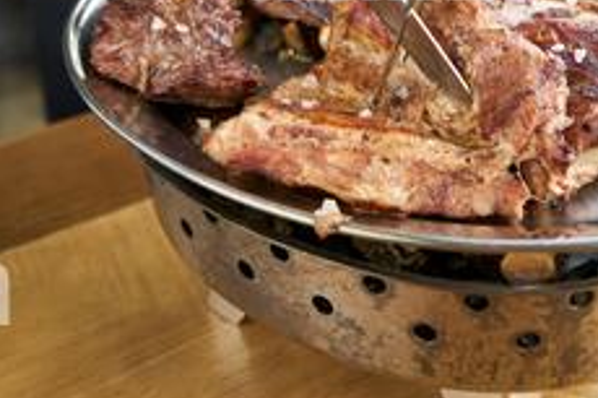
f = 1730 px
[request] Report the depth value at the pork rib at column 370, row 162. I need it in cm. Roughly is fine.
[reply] About 66 centimetres.
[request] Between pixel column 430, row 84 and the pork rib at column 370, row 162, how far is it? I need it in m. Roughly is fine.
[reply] 0.06 metres or so.
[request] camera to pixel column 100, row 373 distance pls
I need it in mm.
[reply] Maybe 716 millimetres.
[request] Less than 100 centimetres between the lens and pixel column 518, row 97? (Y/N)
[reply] Y
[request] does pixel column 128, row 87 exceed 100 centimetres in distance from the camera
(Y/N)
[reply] N
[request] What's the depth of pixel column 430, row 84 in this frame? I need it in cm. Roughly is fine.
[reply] 70 centimetres from the camera.
